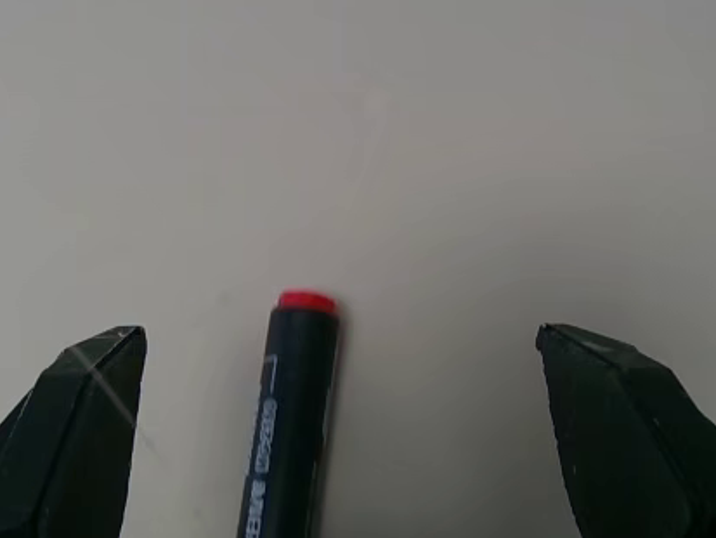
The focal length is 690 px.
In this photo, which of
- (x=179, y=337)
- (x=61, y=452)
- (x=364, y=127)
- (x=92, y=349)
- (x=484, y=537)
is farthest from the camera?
(x=364, y=127)

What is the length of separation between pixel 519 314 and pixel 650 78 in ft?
0.285

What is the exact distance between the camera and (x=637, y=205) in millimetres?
200

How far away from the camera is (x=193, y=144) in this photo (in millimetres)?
210

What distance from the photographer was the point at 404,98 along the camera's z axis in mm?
215

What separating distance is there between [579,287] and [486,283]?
25mm

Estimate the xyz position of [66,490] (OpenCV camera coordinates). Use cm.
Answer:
(-3.5, 2.6, 7.7)

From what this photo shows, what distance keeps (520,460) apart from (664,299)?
59mm

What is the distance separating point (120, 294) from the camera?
7.51 inches

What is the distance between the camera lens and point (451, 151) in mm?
207

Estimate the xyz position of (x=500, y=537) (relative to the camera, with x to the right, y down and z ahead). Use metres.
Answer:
(0.034, 0.065, 0.165)

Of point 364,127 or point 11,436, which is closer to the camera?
point 11,436

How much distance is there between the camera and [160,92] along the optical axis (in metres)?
0.218

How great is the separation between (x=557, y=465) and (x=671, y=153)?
97mm

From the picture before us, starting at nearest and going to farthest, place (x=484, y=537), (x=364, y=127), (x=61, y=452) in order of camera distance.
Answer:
(x=61, y=452)
(x=484, y=537)
(x=364, y=127)

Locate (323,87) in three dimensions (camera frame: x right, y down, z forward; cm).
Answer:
(-1.1, -5.6, 21.7)

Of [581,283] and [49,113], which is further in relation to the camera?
[49,113]

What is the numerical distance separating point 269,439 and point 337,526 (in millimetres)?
29

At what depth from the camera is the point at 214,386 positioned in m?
0.180

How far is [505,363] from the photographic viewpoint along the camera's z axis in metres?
0.182

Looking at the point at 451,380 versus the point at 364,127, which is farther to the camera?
the point at 364,127

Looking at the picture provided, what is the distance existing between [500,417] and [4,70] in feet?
0.634

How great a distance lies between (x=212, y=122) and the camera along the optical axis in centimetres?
21.3
